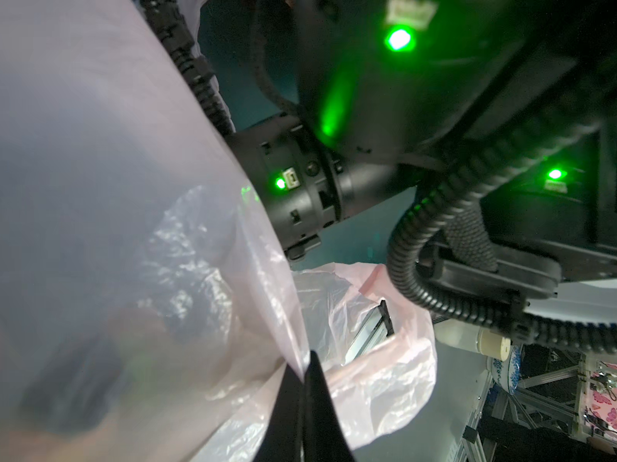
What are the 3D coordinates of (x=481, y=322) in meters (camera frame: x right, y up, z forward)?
(0.075, -0.037, 0.115)

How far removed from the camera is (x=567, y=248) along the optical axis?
0.098 metres

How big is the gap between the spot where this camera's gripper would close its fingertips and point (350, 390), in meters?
0.047

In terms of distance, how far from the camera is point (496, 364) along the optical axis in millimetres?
733

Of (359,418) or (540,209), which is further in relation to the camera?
(359,418)

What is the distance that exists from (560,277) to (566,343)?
26mm

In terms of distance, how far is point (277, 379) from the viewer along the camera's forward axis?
3.77 inches

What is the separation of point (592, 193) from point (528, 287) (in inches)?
1.50

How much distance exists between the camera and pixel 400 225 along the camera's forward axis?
98 mm

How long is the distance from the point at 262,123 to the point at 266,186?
2.7cm

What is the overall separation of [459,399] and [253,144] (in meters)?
0.775

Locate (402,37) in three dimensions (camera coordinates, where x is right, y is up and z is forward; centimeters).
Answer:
(2.1, 4.1, 5.9)

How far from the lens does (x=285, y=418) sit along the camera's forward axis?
6.9 centimetres

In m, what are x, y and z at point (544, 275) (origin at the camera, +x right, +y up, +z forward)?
(0.091, -0.016, 0.103)

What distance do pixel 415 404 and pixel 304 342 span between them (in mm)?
92

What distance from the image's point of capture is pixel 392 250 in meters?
0.103

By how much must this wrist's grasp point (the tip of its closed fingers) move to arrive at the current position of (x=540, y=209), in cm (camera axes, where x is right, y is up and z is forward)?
(9.1, 5.7, 0.6)

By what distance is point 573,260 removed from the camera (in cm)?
10.2

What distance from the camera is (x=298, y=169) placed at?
0.108 metres

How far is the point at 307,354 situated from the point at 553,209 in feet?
0.344

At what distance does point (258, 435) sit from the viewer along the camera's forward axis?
0.108 meters

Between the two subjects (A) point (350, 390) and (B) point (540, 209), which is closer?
(B) point (540, 209)

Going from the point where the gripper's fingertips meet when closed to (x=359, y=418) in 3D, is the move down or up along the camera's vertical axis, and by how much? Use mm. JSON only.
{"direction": "down", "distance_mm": 36}
